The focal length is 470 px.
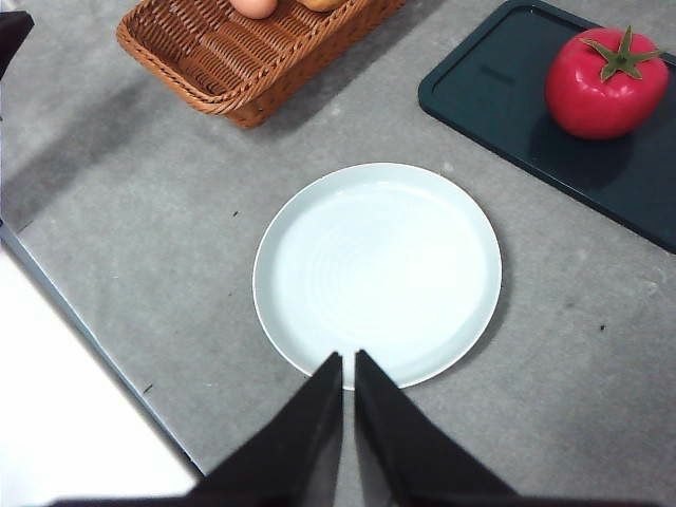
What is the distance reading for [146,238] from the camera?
1.394 ft

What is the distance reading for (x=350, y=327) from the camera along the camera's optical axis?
35.0 centimetres

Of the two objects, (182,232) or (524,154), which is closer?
(524,154)

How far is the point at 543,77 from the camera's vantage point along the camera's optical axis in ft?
1.38

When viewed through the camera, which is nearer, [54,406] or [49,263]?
[54,406]

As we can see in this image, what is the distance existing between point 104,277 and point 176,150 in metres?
0.14

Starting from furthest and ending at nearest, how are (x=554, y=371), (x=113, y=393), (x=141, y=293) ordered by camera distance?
(x=141, y=293)
(x=113, y=393)
(x=554, y=371)

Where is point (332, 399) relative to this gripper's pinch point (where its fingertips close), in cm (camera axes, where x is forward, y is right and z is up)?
(-2.8, -0.4, 0.0)

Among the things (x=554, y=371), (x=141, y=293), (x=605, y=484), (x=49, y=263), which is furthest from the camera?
(x=49, y=263)

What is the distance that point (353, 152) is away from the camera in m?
0.42

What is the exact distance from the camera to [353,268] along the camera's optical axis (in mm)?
371

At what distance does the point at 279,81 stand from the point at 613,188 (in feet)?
0.95

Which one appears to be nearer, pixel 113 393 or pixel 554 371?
pixel 554 371

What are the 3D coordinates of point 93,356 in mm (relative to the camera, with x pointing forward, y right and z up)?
(382, -202, -83)

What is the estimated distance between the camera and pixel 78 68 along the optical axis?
0.55 metres

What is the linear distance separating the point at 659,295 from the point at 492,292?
4.39 inches

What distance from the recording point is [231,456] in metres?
0.08

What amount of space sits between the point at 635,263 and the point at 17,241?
20.73 inches

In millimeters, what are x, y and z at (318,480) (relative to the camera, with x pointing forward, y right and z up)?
(83, -5, -40)

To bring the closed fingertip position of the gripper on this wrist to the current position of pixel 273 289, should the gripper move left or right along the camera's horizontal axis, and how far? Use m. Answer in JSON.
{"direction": "left", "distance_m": 0.058}

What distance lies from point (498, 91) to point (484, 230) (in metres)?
0.15

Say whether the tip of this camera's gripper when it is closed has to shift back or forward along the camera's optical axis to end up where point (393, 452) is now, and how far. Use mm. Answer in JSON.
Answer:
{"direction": "back", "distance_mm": 47}

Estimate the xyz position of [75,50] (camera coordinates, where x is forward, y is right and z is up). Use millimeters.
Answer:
(565, -320, 239)

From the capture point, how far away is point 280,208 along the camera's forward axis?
16.28 inches

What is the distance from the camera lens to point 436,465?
73 mm

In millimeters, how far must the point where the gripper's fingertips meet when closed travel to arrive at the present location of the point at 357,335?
226

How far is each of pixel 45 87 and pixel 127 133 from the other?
0.490ft
